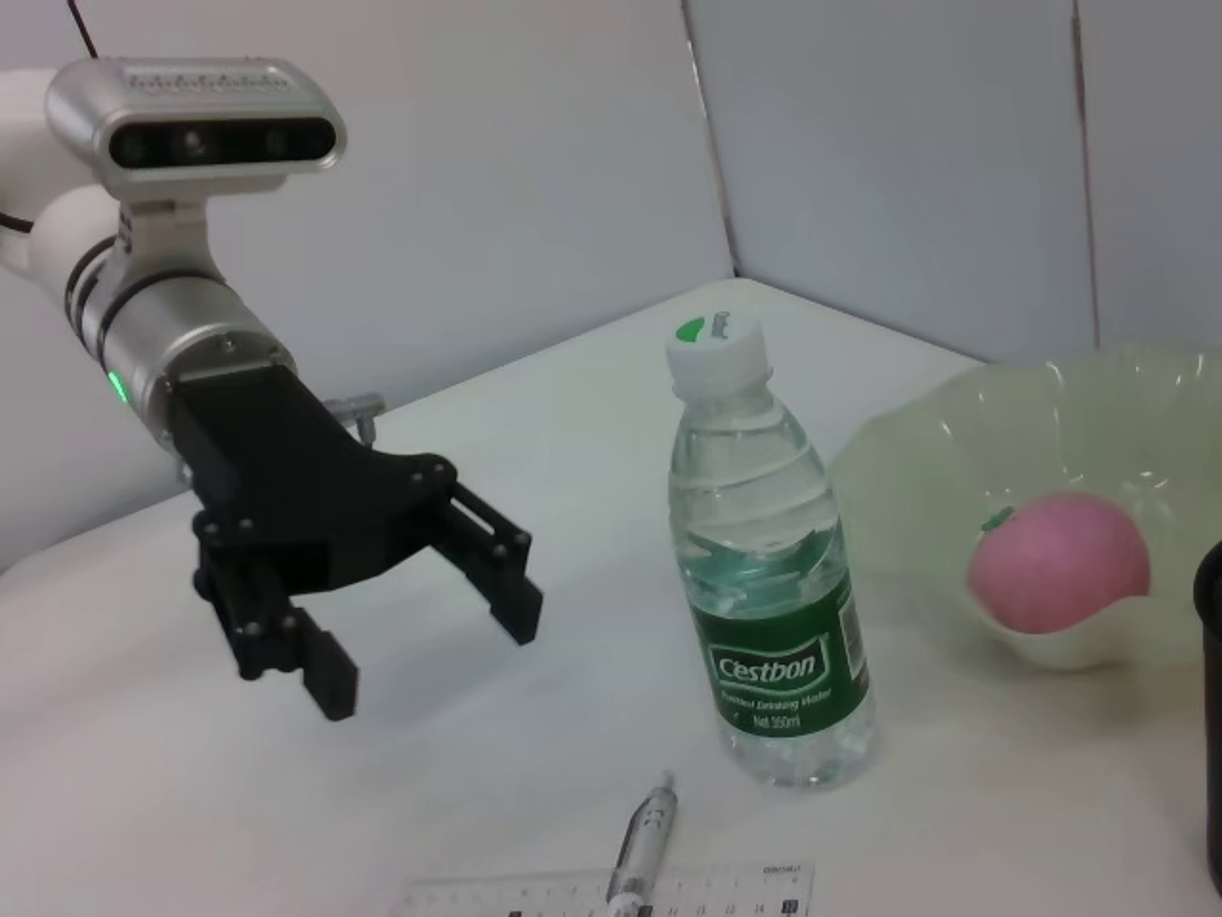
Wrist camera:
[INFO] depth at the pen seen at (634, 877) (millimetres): 405
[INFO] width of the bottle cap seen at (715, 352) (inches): 1.2
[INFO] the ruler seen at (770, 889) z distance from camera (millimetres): 397
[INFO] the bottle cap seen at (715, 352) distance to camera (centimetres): 36.4
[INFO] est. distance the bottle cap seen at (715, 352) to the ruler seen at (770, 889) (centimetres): 18.4
